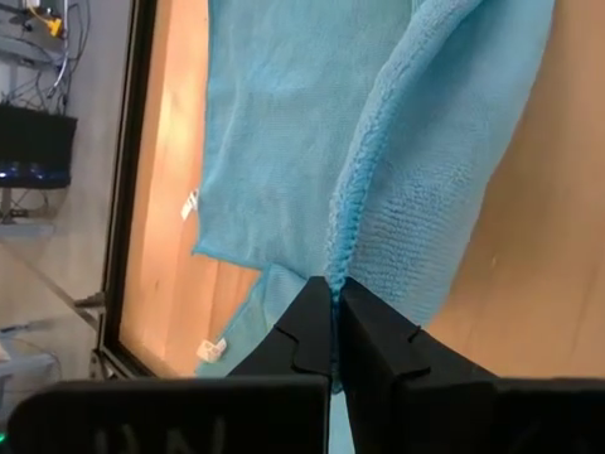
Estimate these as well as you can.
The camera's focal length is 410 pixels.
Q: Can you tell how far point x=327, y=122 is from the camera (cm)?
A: 28.9 cm
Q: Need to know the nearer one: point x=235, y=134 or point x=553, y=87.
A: point x=553, y=87
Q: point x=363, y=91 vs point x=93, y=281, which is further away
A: point x=93, y=281
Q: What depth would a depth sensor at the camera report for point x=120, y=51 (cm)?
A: 218.8 cm
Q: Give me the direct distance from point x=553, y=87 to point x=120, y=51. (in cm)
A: 244.5 cm
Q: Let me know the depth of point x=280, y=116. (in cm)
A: 31.7 cm
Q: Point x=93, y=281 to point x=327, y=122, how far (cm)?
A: 253.5 cm
